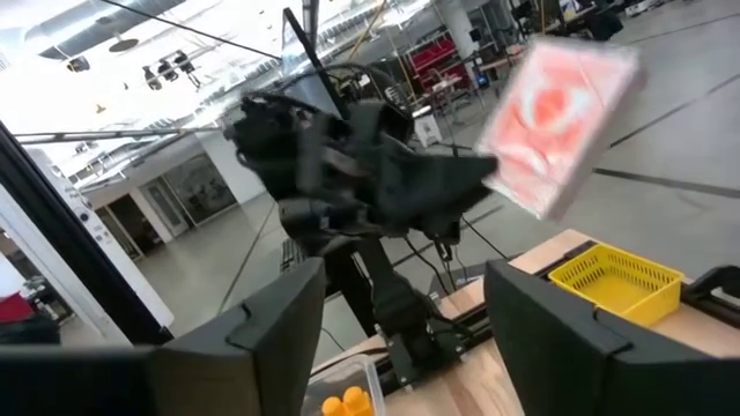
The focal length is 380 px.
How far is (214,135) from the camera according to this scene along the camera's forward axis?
198.56 inches

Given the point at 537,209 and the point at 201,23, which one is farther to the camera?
the point at 201,23

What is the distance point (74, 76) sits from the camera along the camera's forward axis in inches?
138.66

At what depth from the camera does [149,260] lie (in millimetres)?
5162

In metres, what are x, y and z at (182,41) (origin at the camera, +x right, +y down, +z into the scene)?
(-2.190, -1.964, 4.352)

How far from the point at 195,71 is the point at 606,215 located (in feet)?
15.10

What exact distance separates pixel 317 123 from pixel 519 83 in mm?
130

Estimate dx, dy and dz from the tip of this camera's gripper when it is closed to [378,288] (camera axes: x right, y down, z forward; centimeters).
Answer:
(0.4, 11.4, 52.2)

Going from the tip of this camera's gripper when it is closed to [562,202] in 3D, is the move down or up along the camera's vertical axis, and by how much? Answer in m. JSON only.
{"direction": "up", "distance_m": 0.022}

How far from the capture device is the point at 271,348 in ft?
0.21

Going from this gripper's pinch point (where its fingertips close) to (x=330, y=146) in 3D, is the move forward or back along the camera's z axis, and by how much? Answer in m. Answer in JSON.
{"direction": "forward", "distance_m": 0.136}

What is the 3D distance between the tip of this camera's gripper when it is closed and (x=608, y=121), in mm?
157

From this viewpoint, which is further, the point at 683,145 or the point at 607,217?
the point at 683,145

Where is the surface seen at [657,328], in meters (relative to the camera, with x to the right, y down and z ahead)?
(0.398, 0.166, 0.516)

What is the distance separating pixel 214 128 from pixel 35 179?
481.2 centimetres

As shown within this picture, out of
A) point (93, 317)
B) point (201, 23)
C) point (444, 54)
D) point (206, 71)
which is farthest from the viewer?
point (444, 54)

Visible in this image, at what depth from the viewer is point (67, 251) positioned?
0.52 metres

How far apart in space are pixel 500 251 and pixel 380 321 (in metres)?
2.08

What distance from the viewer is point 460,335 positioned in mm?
663

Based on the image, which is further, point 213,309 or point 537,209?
point 213,309

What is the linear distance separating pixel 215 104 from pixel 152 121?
2.528 ft

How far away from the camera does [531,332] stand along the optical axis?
8.0 centimetres

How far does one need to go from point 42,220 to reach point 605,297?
2.747 ft

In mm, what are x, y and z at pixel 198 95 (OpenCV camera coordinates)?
(-2147, -1427, 4681)

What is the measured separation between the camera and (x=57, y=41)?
10.004 feet

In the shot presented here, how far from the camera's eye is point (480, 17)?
4823 mm

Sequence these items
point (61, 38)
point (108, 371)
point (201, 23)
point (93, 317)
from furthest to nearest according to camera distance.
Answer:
point (201, 23) > point (93, 317) > point (61, 38) > point (108, 371)
